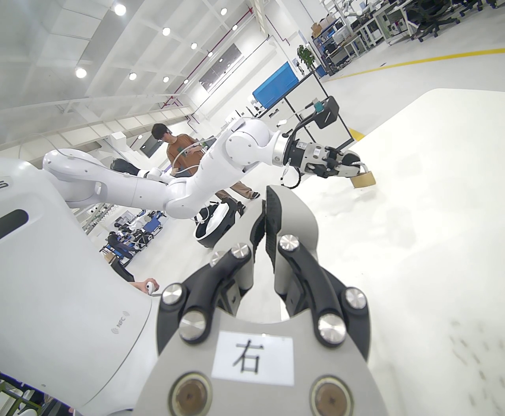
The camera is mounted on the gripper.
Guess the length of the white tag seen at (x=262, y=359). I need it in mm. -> around 24mm
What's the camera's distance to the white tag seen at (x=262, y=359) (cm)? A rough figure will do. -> around 6cm
